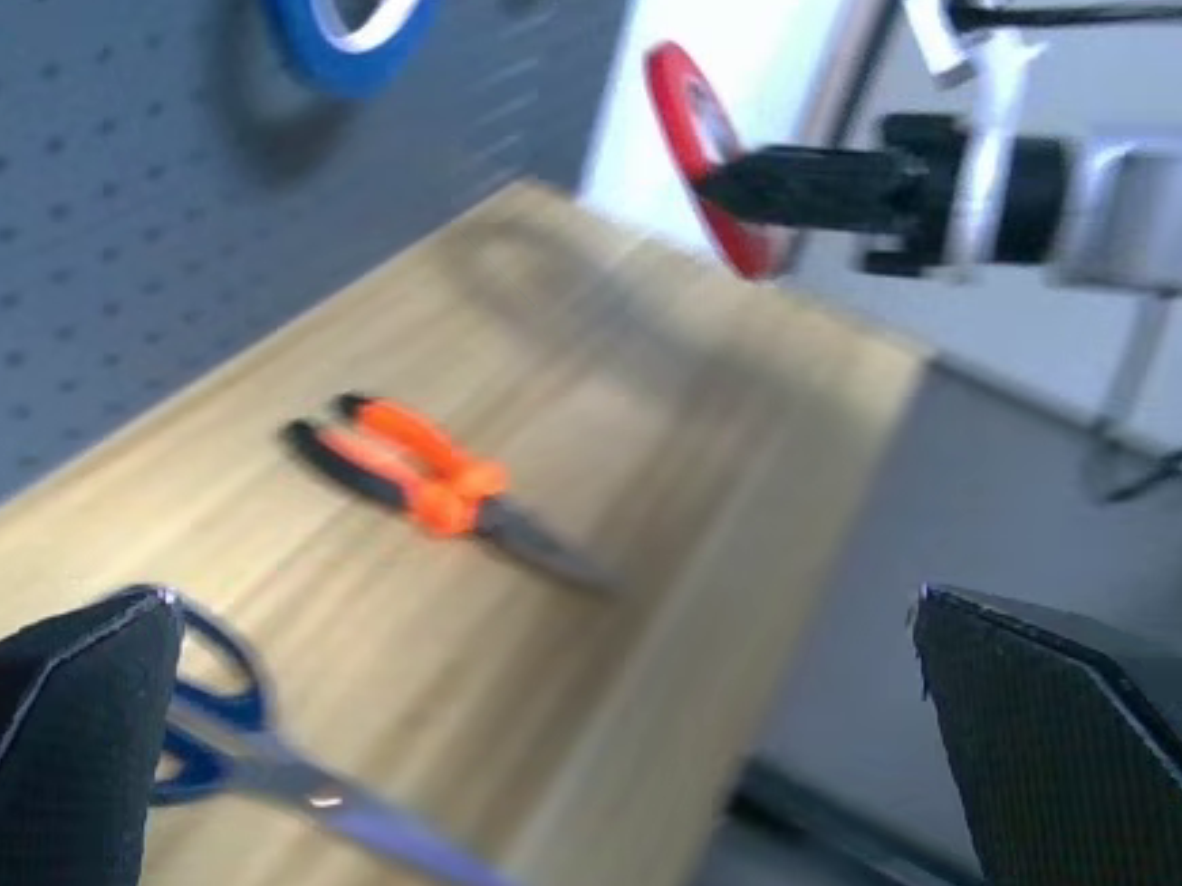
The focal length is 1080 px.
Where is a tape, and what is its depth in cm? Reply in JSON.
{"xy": [346, 58], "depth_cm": 39.8}
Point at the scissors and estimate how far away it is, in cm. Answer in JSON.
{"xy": [224, 746], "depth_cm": 34.4}
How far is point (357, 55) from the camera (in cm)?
40.2
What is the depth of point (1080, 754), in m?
0.077
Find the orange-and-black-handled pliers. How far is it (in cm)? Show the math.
Position in the image: (387, 452)
Edges: (334, 424), (591, 561)
Size in pixels = √((591 - 334)² + (561 - 424)²) = 291 px
True size ≈ 12.8 cm
Depth = focal length × true size / size in pixels = 1080 × 12.8 / 291 = 47.5 cm
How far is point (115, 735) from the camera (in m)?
0.087
